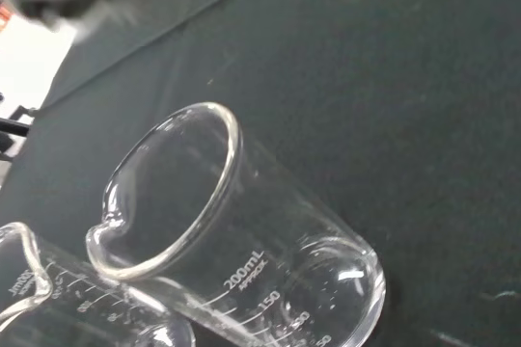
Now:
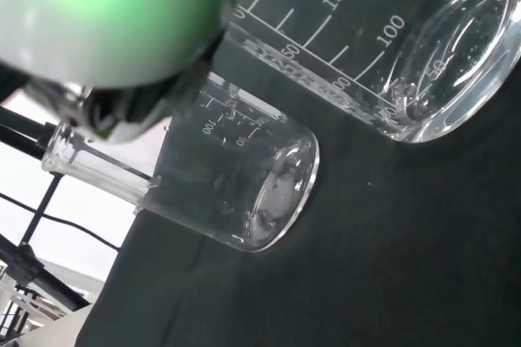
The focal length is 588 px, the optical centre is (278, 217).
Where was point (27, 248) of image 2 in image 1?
out of view
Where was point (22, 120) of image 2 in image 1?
out of view
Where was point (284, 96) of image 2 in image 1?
hidden
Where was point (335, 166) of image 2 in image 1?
out of view
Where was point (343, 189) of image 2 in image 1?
out of view
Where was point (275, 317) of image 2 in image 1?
out of view
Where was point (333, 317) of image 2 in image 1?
out of view
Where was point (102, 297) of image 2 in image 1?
out of view
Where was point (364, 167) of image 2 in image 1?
out of view
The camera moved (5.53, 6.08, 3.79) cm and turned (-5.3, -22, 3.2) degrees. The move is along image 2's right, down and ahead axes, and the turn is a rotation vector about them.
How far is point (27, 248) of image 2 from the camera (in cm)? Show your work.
Match in image 1: out of view, so can't triangulate
Depth by eye ≈ 67.1 cm
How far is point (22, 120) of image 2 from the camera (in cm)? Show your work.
Match in image 1: out of view, so can't triangulate
Depth by eye ≈ 75.0 cm
